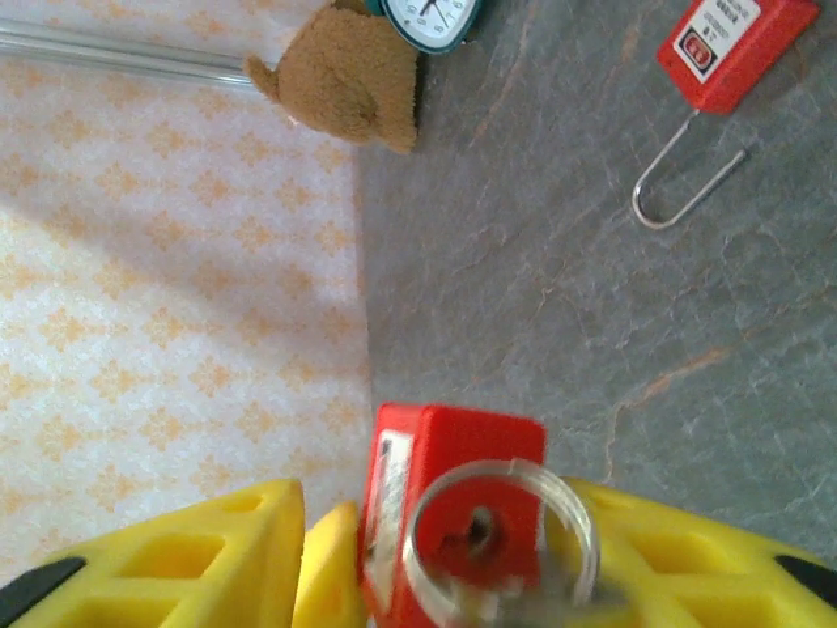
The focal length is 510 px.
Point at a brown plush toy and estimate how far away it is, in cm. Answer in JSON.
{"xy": [344, 77], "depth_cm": 49.6}
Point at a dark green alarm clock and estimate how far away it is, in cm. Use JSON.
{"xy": [434, 25], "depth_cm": 41.6}
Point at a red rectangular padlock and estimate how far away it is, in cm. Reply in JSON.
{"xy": [423, 441], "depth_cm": 7.4}
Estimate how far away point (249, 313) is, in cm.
76.8
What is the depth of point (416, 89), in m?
0.553
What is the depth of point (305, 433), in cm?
77.2
